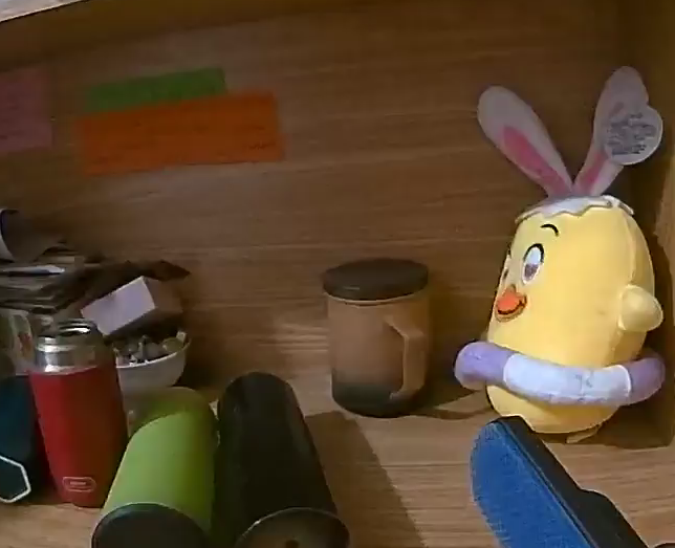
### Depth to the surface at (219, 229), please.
Measured from the camera, the surface at (219, 229) is 61.6 centimetres away.

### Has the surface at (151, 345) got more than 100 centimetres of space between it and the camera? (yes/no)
no

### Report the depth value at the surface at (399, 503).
Looking through the camera, the surface at (399, 503) is about 42.1 centimetres away.

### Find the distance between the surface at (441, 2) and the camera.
The surface at (441, 2) has a depth from the camera of 53.0 centimetres.

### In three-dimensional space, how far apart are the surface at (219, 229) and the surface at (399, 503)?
Taking depth into account, the surface at (219, 229) and the surface at (399, 503) are 32.1 centimetres apart.

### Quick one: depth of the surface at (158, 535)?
The estimated depth of the surface at (158, 535) from the camera is 31.8 centimetres.

